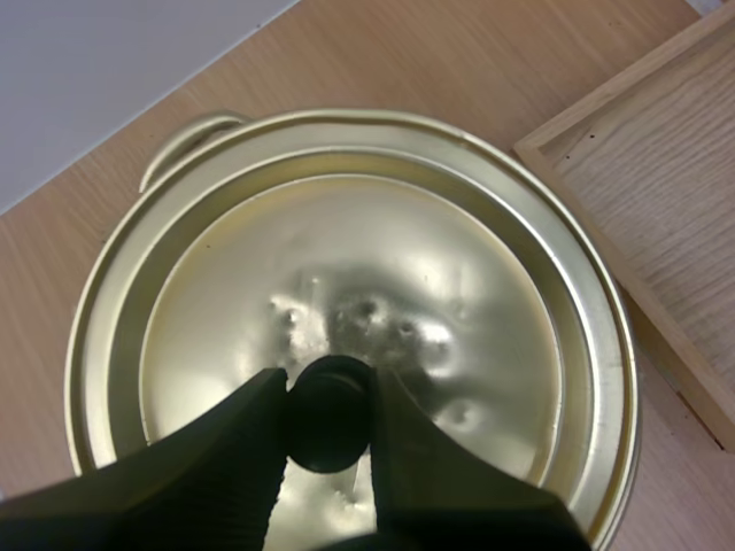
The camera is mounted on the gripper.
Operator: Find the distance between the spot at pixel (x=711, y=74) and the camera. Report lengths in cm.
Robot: around 20.8 cm
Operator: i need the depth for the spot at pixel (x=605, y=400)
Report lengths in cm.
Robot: around 13.0 cm
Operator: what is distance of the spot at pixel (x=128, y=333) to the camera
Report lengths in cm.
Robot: around 14.3 cm
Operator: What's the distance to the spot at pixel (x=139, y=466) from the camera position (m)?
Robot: around 0.069 m
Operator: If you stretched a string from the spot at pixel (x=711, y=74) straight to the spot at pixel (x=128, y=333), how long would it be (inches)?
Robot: around 10.7 in
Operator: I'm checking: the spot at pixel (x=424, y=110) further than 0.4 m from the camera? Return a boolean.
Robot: false
